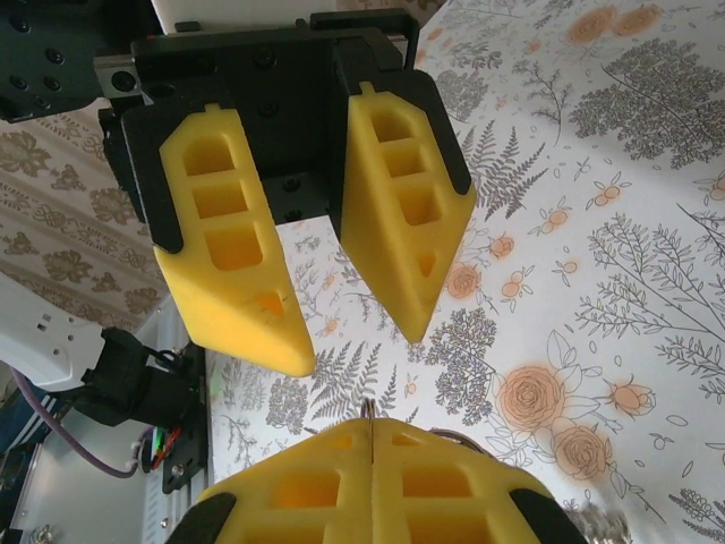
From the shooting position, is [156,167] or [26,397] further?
[26,397]

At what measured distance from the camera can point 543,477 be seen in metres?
0.241

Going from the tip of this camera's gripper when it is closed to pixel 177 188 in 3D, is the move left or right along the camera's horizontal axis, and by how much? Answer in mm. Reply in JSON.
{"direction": "left", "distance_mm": 43}

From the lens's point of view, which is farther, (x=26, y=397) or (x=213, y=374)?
(x=213, y=374)

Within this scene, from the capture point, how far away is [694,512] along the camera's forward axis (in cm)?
19.3

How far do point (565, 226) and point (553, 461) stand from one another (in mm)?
155

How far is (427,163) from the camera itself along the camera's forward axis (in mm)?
116

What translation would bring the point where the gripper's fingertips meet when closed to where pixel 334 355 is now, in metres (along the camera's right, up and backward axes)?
(-0.030, -0.041, -0.315)

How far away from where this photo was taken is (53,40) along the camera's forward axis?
0.166 m

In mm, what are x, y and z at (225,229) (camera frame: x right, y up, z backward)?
(-31, 9, -97)

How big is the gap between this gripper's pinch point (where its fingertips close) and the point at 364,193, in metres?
0.064

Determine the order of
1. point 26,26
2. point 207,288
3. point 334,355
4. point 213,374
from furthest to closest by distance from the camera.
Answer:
point 213,374
point 334,355
point 26,26
point 207,288

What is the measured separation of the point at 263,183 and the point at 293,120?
0.024 metres

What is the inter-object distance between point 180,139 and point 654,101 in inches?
12.97

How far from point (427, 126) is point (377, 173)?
21mm

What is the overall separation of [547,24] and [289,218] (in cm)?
39.6

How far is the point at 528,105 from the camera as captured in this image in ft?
1.279

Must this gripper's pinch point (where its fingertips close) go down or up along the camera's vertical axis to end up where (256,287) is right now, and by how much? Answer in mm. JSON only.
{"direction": "up", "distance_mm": 32}

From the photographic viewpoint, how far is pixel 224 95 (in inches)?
4.40

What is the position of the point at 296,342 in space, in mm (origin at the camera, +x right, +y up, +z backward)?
(-15, -15, -92)

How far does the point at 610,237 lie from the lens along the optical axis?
28.0 centimetres

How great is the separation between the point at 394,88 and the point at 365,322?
0.296 meters

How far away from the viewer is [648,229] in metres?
0.266

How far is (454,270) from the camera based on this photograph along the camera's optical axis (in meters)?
0.357

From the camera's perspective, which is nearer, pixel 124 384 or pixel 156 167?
pixel 156 167

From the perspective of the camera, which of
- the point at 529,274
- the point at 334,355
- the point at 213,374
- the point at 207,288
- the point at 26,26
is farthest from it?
the point at 213,374

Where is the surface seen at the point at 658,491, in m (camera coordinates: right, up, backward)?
(0.137, -0.103, -0.205)
